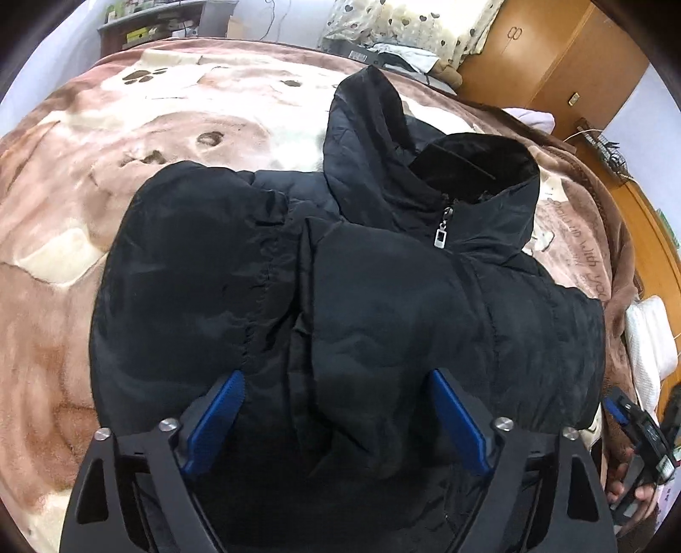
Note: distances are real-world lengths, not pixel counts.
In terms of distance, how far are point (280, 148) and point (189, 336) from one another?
26.0 centimetres

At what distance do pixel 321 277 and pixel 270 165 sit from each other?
7.93 inches

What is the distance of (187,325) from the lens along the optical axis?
0.106 metres

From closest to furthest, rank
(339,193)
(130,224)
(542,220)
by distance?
(130,224) < (339,193) < (542,220)

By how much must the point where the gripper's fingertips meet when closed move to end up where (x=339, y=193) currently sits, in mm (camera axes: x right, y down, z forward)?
(2, -121, 77)

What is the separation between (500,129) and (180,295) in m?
1.152

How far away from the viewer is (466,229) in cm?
23.1

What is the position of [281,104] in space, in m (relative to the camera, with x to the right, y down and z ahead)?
(-0.092, -0.317, 0.340)

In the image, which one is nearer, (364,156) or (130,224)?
(130,224)

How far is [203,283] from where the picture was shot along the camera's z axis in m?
0.110

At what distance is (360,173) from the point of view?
211 millimetres

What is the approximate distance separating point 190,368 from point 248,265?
56 millimetres

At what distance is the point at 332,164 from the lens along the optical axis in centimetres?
22.2

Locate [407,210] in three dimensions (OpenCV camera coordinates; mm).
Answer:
(62, -77, 221)

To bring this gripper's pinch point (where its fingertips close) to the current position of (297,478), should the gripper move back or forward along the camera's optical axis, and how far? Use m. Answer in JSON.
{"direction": "back", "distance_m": 0.037}

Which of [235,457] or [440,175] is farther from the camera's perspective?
[440,175]

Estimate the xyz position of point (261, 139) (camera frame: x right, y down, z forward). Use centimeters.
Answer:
(-9.4, -19.6, 27.4)

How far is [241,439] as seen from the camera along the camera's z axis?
98 millimetres

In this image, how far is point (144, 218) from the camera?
0.363ft

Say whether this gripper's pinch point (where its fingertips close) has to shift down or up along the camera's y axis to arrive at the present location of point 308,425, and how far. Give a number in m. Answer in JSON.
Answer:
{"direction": "down", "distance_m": 0.023}

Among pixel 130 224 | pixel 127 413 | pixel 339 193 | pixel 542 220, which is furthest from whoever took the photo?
pixel 542 220

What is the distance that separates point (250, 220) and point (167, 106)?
36.5 centimetres

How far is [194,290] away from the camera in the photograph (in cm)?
10.8

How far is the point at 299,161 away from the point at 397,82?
66.9 centimetres

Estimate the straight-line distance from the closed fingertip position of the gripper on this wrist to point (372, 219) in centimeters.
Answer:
12.6

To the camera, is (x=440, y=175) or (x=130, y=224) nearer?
(x=130, y=224)

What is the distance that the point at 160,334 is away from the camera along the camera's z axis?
0.102 metres
